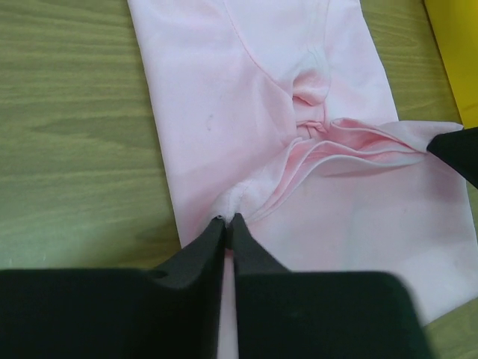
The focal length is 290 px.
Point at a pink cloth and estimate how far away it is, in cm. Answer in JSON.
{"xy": [281, 132], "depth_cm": 22.4}
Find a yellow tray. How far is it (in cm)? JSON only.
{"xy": [453, 18], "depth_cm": 32.9}
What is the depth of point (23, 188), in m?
0.163
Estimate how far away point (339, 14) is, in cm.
28.5
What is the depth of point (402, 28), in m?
0.337
